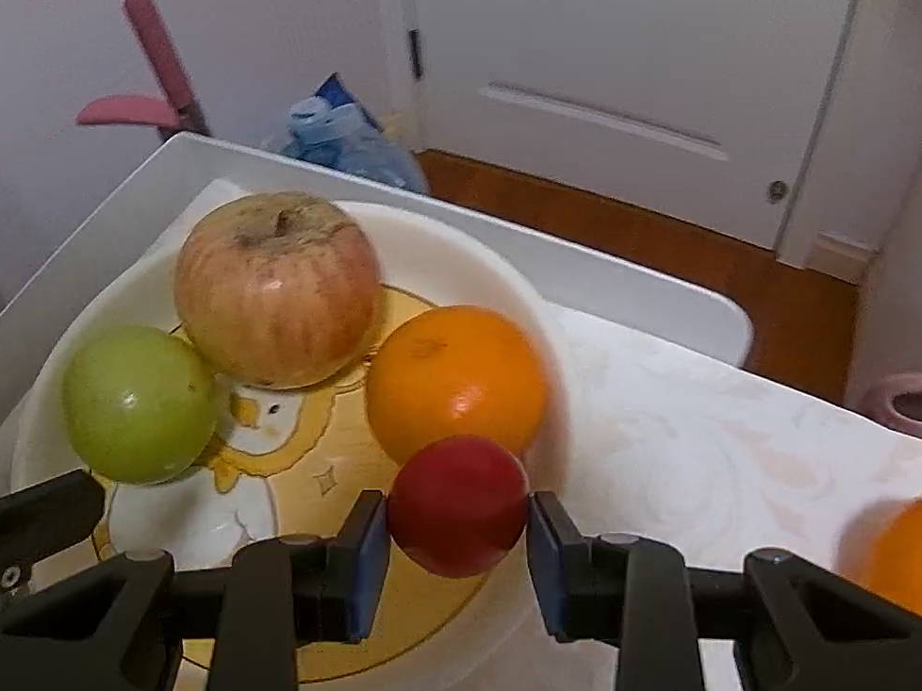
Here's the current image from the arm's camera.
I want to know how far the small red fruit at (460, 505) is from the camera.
That's 13.3 centimetres.
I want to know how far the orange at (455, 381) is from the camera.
That's 20.9 centimetres.
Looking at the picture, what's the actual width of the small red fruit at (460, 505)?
Somewhere near 2.7 centimetres.
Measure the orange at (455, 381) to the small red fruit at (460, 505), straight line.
~7.9 centimetres
